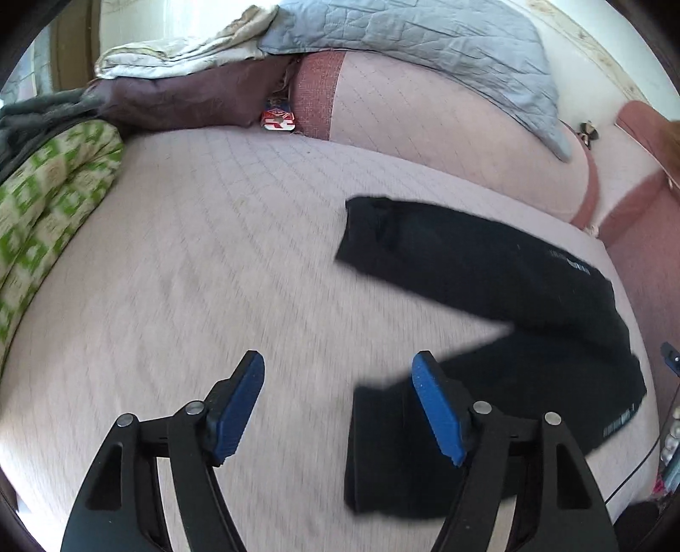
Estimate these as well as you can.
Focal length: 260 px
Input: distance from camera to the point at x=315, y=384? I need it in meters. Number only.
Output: 0.181
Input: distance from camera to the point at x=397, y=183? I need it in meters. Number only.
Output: 0.358
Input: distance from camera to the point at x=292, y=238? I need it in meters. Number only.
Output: 0.261
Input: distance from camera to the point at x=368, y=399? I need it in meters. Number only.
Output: 0.169
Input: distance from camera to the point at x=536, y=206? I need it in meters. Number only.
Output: 0.445
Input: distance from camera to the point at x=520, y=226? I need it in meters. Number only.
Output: 0.360
